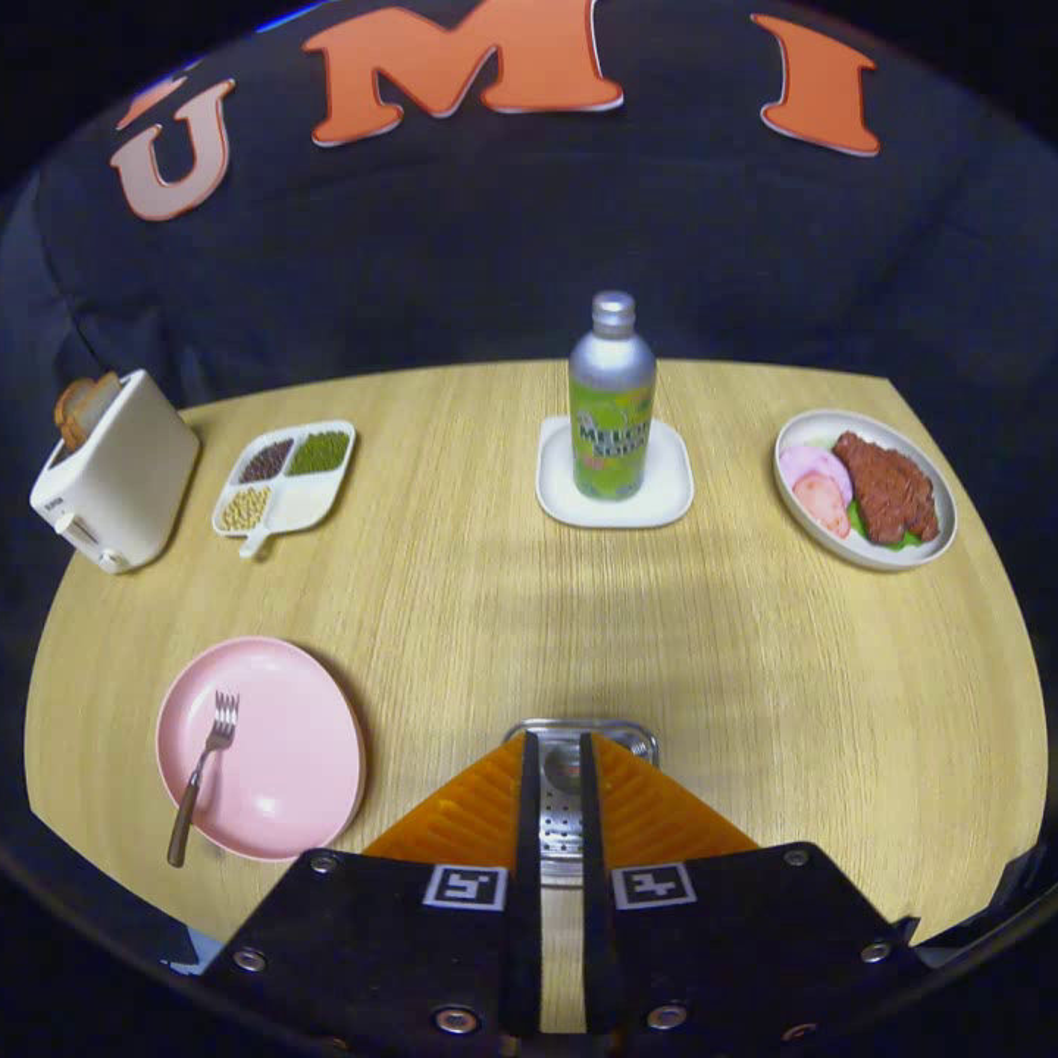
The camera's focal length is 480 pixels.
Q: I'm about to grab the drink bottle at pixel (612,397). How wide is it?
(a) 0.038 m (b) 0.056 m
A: b
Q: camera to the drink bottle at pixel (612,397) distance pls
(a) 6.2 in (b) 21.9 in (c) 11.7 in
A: c
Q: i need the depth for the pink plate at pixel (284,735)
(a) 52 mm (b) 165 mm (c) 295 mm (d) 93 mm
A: c
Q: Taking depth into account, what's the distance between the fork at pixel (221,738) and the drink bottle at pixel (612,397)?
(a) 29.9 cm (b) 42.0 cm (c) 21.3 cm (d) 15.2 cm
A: b
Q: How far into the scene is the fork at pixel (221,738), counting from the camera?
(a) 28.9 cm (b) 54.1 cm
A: a
